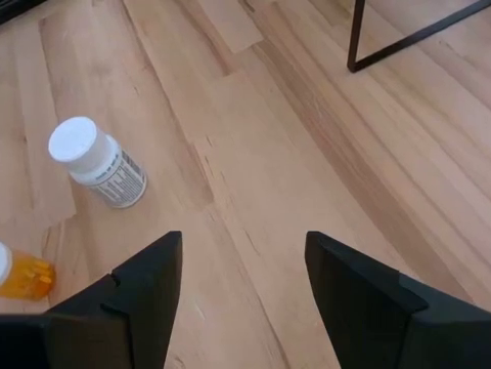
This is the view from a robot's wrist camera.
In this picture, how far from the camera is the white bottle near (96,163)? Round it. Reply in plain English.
Judging by eye, the white bottle near (96,163) is 28 cm from the camera.
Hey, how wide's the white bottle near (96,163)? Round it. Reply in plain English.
The physical width of the white bottle near (96,163) comes out to 5 cm.
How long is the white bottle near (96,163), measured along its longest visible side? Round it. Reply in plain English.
The estimated length of the white bottle near (96,163) is 10 cm.
